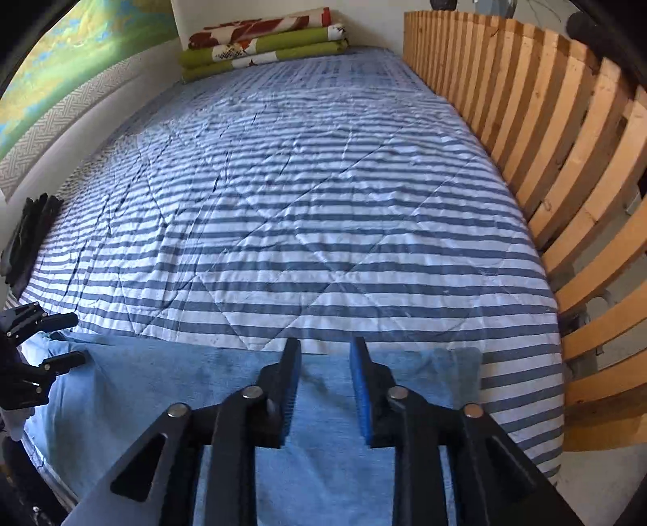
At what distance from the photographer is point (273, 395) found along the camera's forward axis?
79mm

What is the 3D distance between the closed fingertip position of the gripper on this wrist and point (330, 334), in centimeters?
7.2

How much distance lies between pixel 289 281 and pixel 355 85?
1.977 feet

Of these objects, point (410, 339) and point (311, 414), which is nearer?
point (311, 414)

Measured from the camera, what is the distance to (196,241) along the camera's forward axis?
10.25 inches

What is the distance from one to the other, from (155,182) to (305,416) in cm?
42.8

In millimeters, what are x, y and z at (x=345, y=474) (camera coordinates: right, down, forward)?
(15, 133, 134)

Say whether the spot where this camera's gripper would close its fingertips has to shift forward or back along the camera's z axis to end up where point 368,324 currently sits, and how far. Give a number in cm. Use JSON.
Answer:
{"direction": "forward", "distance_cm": 7.3}

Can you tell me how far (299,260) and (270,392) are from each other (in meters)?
0.168

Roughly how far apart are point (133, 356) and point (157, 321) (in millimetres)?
48

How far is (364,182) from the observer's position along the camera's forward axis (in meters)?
0.285

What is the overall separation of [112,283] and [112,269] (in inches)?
1.10

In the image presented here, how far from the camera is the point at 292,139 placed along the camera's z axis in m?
0.349

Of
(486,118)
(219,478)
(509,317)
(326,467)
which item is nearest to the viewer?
(219,478)

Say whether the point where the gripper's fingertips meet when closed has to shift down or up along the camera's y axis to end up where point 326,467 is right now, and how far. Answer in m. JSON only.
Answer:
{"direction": "down", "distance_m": 0.091}

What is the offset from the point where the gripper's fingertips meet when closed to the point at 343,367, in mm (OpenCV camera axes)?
(12, 25, 38)

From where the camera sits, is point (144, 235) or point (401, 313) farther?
point (144, 235)

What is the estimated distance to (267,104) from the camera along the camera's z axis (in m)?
0.445

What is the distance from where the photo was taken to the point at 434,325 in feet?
0.643

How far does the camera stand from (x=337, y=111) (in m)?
0.396

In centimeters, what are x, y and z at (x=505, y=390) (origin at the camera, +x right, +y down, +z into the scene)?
(15.6, 9.5, 15.9)

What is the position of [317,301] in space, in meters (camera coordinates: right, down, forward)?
(-0.005, 0.019, 0.216)

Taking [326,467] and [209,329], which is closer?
[326,467]

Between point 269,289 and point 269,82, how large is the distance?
751 mm

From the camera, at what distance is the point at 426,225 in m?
0.247

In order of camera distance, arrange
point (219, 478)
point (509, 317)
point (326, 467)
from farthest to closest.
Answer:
point (509, 317)
point (326, 467)
point (219, 478)

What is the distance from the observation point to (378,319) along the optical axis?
20.4cm
